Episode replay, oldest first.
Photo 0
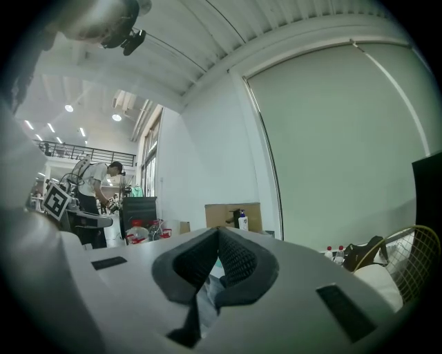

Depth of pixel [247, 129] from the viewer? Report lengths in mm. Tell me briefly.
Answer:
Looking through the camera, pixel [247, 129] is about 858 mm away.
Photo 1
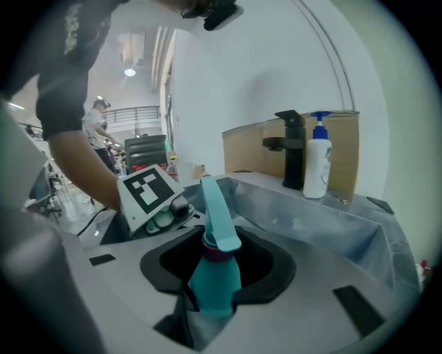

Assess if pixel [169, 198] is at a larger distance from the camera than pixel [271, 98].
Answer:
No
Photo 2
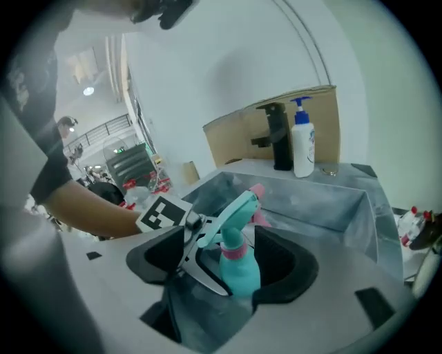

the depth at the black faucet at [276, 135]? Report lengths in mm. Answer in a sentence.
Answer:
The camera is separated from the black faucet at [276, 135] by 171 mm.
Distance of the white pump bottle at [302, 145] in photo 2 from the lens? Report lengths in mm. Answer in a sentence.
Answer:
Relative to the camera, the white pump bottle at [302, 145] in photo 2 sits at a depth of 173 mm.
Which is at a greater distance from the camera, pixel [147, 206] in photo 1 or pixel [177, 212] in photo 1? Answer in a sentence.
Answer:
Of pixel [147, 206] in photo 1 and pixel [177, 212] in photo 1, the one sitting further away is pixel [177, 212] in photo 1.
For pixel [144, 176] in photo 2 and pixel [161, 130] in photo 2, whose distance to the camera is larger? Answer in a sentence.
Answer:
Of pixel [144, 176] in photo 2 and pixel [161, 130] in photo 2, the camera is farther from pixel [161, 130] in photo 2.
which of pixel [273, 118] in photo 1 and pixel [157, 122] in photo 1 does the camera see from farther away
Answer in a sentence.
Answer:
Ranking pixel [273, 118] in photo 1 and pixel [157, 122] in photo 1 by depth, the farther comes out as pixel [157, 122] in photo 1.
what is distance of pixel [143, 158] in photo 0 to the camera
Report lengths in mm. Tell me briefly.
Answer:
The depth at pixel [143, 158] in photo 0 is 4071 mm.
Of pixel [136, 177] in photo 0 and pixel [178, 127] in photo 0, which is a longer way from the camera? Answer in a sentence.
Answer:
Between pixel [136, 177] in photo 0 and pixel [178, 127] in photo 0, the more distant from the lens is pixel [136, 177] in photo 0.
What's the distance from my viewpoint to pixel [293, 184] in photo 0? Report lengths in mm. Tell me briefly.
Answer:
The depth at pixel [293, 184] in photo 0 is 721 mm.
